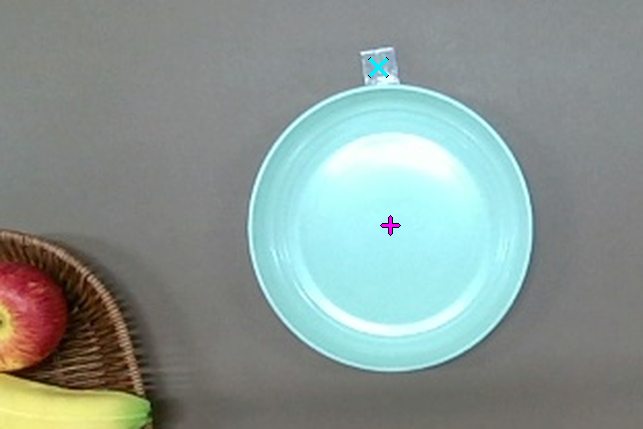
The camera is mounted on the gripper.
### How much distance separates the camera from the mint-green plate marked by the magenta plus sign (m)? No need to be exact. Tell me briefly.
About 0.57 meters.

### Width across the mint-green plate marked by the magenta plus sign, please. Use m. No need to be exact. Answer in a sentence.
I'd say 0.20 meters.

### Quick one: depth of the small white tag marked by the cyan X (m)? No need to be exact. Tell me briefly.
Approximately 0.56 meters.

